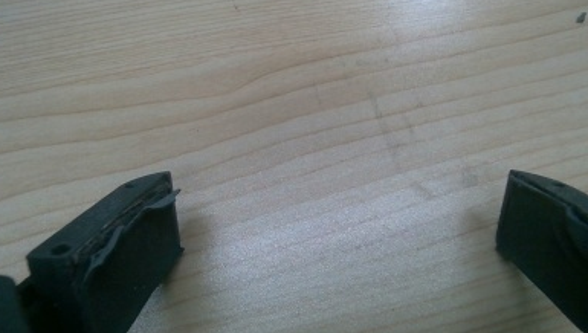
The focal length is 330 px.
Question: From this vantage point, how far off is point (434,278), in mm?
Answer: 92 mm.

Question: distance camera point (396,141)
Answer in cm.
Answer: 11.1 cm.

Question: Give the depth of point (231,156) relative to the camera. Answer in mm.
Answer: 110 mm.

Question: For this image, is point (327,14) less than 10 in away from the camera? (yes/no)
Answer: Yes.

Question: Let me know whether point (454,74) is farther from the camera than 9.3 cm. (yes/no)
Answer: Yes.

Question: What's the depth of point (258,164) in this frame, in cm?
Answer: 10.9 cm.

